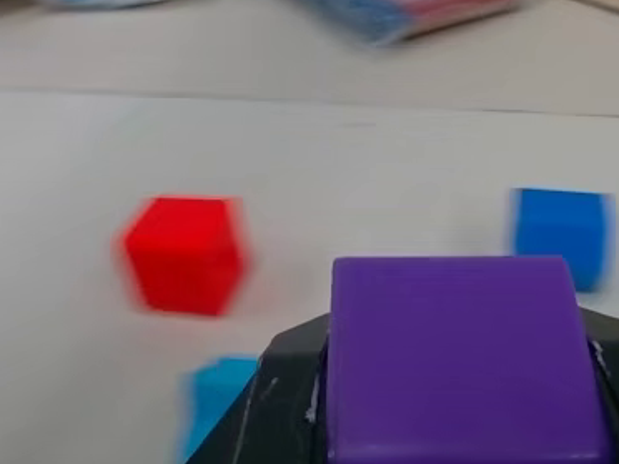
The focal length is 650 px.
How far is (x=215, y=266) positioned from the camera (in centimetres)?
20.6

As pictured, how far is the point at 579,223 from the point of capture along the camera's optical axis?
0.614 ft

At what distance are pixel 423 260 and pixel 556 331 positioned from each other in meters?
0.02

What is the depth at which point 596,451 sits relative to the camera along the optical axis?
6.0 cm

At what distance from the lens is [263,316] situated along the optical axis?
0.695 ft

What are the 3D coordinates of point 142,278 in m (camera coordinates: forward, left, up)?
(0.211, 0.053, -0.015)

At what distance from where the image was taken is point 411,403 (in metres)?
0.07

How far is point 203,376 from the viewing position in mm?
151

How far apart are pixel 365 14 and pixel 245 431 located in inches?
13.61

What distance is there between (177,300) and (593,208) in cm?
13.3

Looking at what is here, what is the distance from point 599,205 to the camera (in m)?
0.19

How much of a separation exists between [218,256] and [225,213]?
15 mm

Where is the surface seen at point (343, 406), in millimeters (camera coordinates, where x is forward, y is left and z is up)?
(66, -4, -18)

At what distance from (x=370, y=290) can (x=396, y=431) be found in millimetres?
17

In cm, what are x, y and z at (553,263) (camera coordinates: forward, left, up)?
(7.5, -2.9, -0.4)

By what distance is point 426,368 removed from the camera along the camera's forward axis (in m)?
0.07

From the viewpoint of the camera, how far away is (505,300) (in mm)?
72
